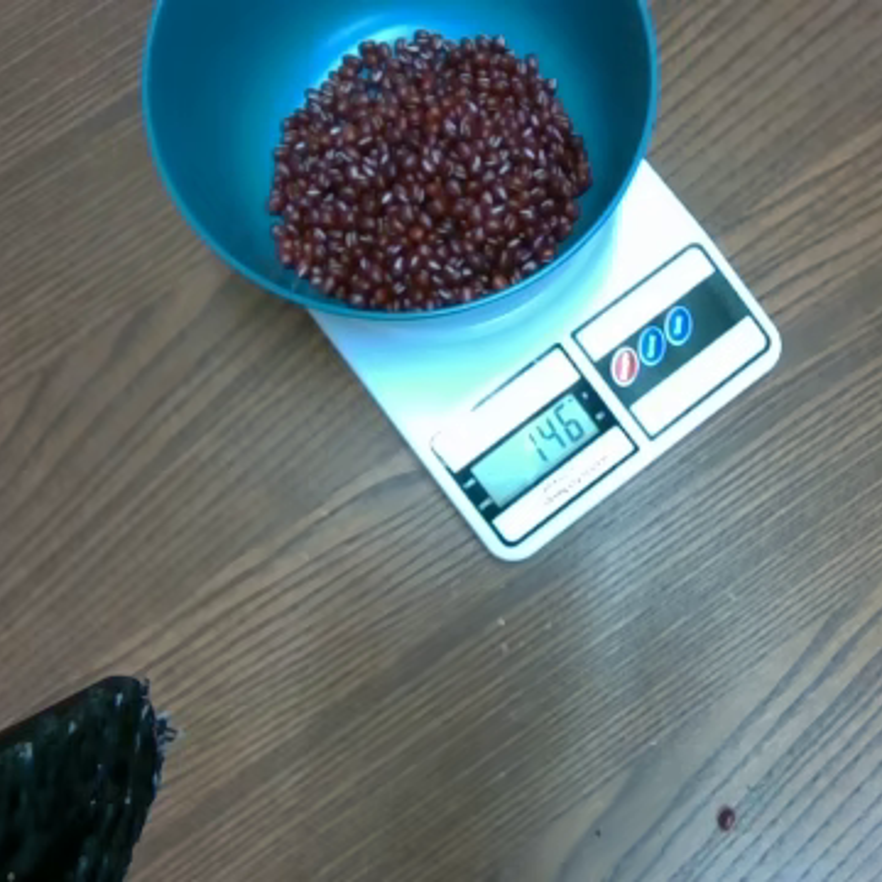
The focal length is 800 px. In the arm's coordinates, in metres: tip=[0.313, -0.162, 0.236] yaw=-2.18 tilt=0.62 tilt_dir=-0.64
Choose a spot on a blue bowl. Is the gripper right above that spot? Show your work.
Blue bowl: at (241, 52)
Where the gripper would land: (533, 616)
Gap right in the picture ~ -0.112 m
Gap up in the picture ~ 0.208 m
Picture right, in the arm's axes = (cos(yaw), sin(yaw)) = (cos(-2.18), sin(-2.18)) = (-0.572, -0.820)
Picture up, in the arm's axes = (-sin(yaw), cos(yaw)) = (0.820, -0.572)
Move = gap right * picture right + gap up * picture up = -0.112 * (-0.572, -0.820) + 0.208 * (0.820, -0.572) = (0.235, -0.027) m
Target = tip + move = (0.313, -0.162) + (0.235, -0.027) = (0.548, -0.189) m
Distance to move = sqrt(0.235**2 + (-0.027)**2) = 0.237 m
Lined up (within 0.02 m)? 0.237 >= 0.02, so no
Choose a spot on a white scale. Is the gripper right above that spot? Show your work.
White scale: at (540, 393)
Where the gripper would land: (533, 616)
Gap right in the picture ~ 0.001 m
Gap up in the picture ~ 0.091 m
Picture right, in the arm's axes = (cos(yaw), sin(yaw)) = (cos(-2.18), sin(-2.18)) = (-0.572, -0.820)
Picture up, in the arm's axes = (-sin(yaw), cos(yaw)) = (0.820, -0.572)
Move = gap right * picture right + gap up * picture up = 0.001 * (-0.572, -0.820) + 0.091 * (0.820, -0.572) = (0.074, -0.053) m
Target = tip + move = (0.313, -0.162) + (0.074, -0.053) = (0.387, -0.215) m
Distance to move = sqrt(0.074**2 + (-0.053)**2) = 0.091 m
Lined up (within 0.02 m)? 0.091 >= 0.02, so no
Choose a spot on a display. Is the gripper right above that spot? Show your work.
Display: at (540, 444)
Where the gripper would land: (533, 616)
Gap right in the picture ~ 0.002 m
Gap up in the picture ~ 0.071 m
Picture right, in the arm's axes = (cos(yaw), sin(yaw)) = (cos(-2.18), sin(-2.18)) = (-0.572, -0.820)
Picture up, in the arm's axes = (-sin(yaw), cos(yaw)) = (0.820, -0.572)
Move = gap right * picture right + gap up * picture up = 0.002 * (-0.572, -0.820) + 0.071 * (0.820, -0.572) = (0.057, -0.042) m
Target = tip + move = (0.313, -0.162) + (0.057, -0.042) = (0.370, -0.204) m
Distance to move = sqrt(0.057**2 + (-0.042)**2) = 0.071 m
Lined up (within 0.02 m)? 0.071 >= 0.02, so no
